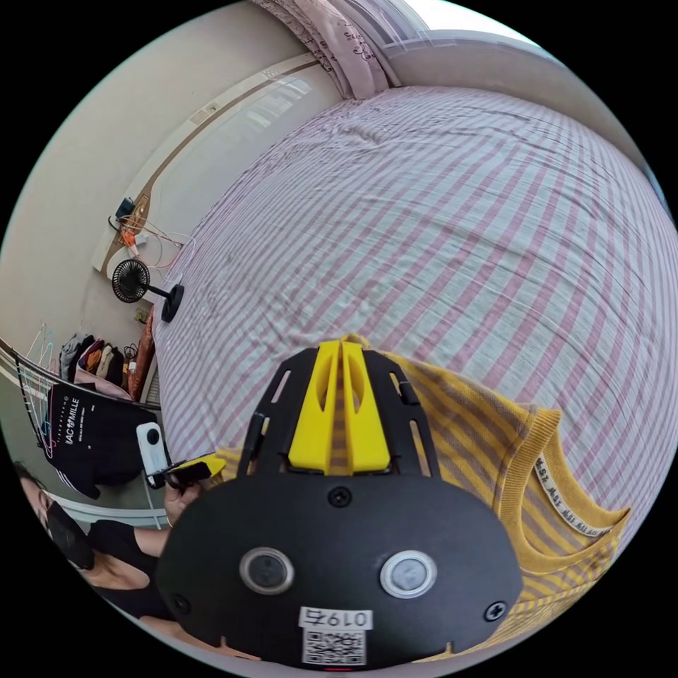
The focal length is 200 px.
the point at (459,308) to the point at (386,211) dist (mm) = 221
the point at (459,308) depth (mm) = 205
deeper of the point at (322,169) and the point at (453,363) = point at (322,169)
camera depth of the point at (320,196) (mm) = 412
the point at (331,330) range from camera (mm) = 279
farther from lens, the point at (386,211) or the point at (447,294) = point at (386,211)
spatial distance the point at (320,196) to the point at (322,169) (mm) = 182
